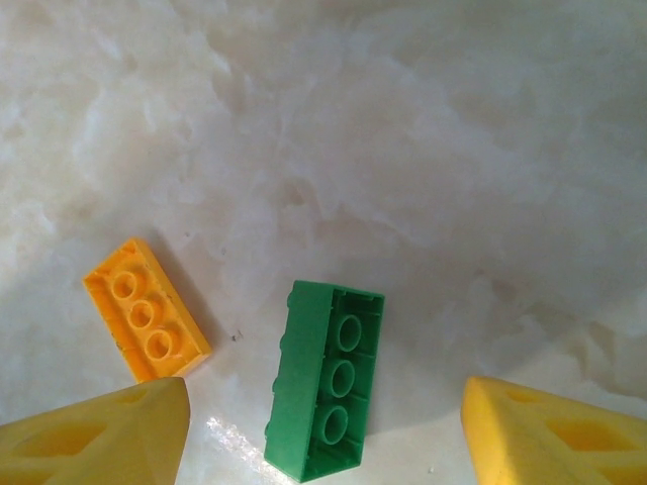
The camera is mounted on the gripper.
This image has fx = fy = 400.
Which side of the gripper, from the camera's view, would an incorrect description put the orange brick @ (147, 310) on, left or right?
Right
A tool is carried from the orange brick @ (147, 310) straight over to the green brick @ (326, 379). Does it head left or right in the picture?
Right
